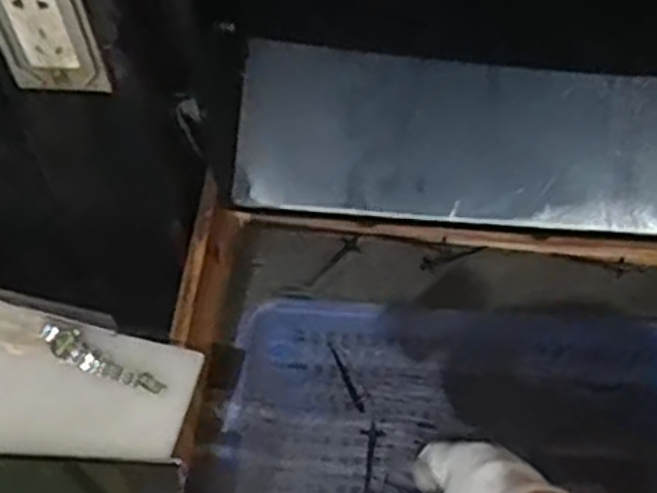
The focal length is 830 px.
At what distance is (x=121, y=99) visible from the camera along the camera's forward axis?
2.031ft

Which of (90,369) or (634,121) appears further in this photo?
(634,121)

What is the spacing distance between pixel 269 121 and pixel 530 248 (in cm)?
29.1

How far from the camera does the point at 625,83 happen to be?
2.392 ft

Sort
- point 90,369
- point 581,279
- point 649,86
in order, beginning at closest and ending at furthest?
1. point 90,369
2. point 649,86
3. point 581,279

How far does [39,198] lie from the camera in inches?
28.49

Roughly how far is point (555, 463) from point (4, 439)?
477 mm

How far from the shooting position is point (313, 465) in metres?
0.715

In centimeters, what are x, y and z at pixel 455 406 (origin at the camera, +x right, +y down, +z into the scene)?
(12.2, 15.3, 78.3)

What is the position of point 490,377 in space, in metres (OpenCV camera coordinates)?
(0.157, 0.127, 0.793)

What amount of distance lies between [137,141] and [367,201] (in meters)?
0.205

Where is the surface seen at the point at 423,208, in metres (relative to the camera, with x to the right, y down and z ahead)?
(0.085, -0.033, 0.740)

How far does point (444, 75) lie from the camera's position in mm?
734

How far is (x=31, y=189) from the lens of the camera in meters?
0.718

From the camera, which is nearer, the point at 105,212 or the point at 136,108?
the point at 136,108

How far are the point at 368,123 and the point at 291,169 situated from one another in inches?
3.13

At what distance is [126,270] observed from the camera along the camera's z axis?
778mm

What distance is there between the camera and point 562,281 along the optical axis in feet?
2.662

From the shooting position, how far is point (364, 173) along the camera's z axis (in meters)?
0.742

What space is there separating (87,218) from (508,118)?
14.84 inches

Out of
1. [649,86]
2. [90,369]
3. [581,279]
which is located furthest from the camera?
[581,279]

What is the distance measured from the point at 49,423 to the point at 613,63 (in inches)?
21.00

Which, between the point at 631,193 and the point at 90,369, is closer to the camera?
the point at 90,369
